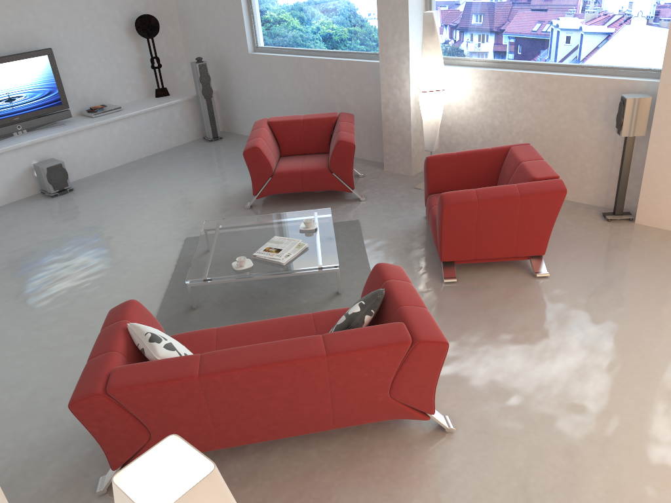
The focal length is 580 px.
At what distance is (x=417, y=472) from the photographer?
2.98 metres

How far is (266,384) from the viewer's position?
2748 mm

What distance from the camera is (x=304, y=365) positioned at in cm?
271

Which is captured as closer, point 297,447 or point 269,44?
point 297,447

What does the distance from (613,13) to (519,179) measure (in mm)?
1725

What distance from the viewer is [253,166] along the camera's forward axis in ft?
19.6

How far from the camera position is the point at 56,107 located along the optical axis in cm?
744

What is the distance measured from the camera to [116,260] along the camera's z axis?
538 cm

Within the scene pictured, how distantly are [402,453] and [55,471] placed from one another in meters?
1.90

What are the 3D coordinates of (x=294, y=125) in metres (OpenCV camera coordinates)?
(-0.46, -1.40, 6.47)

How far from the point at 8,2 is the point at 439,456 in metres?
7.17

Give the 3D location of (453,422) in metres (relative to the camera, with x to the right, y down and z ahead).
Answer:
(0.66, 0.96, 3.26)

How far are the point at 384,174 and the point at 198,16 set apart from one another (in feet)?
12.7

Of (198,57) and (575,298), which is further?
(198,57)

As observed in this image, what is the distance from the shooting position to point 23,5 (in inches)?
278

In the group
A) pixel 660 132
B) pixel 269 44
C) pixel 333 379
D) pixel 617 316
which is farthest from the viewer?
pixel 269 44

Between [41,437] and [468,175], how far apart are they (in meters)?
3.81

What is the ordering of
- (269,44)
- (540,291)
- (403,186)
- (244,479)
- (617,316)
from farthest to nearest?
(269,44) > (403,186) > (540,291) > (617,316) > (244,479)

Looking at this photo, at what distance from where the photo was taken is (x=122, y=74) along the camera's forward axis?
8.24 meters

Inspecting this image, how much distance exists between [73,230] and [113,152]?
204 centimetres

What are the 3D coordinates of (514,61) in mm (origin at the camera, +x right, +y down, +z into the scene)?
(1739, -1848, 5660)

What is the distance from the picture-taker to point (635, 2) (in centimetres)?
480
